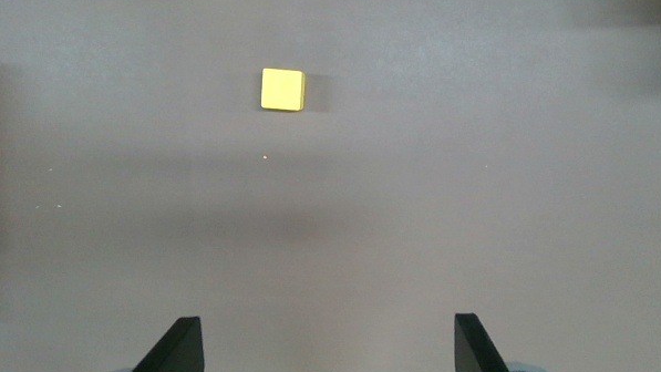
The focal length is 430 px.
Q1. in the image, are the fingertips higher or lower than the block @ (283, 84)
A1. Lower

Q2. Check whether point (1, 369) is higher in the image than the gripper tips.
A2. No

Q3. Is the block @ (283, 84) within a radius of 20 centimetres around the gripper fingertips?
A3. No

